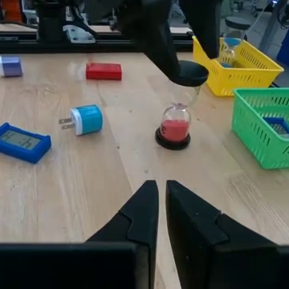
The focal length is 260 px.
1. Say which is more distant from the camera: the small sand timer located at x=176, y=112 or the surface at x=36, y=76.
The surface at x=36, y=76.
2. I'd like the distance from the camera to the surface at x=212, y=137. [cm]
~36.0 cm.
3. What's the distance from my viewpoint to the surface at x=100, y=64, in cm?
~46.1 cm.
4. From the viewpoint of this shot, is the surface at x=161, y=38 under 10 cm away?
No.
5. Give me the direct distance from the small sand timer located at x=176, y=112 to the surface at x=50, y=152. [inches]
~6.1 in.
